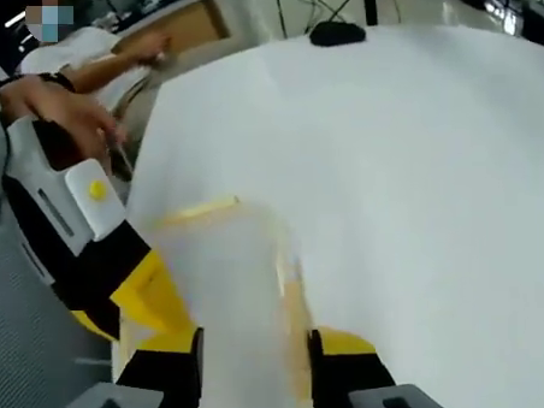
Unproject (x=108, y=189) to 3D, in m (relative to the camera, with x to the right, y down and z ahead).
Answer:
(-0.064, -0.007, 0.086)

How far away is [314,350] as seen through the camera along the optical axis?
0.314 ft

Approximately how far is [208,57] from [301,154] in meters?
0.68

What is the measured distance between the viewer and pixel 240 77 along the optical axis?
1.213 ft

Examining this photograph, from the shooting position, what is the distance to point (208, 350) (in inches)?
6.95

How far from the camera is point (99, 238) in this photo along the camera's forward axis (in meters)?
0.08

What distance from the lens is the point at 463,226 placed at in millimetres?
175

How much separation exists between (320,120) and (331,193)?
0.319ft

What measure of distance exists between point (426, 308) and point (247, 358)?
0.464 feet

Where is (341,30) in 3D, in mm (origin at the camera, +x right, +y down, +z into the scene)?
(123, -295, 350)

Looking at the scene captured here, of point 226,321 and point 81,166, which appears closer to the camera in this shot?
point 81,166

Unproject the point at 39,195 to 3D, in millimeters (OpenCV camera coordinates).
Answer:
(-95, -5, 72)

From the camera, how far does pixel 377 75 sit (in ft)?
0.98

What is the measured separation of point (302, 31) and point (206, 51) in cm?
34.2

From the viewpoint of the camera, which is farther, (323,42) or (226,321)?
(323,42)

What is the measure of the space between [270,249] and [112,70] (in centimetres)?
78.6

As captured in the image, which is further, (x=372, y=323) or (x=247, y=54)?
(x=247, y=54)

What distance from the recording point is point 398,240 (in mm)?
187

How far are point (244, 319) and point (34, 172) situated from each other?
6.83 inches

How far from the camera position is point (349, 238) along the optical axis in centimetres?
19.8

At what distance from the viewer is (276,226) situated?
0.22 m

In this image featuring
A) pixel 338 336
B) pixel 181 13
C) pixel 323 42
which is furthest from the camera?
pixel 181 13

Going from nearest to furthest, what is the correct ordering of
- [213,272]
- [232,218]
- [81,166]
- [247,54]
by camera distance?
1. [81,166]
2. [213,272]
3. [232,218]
4. [247,54]
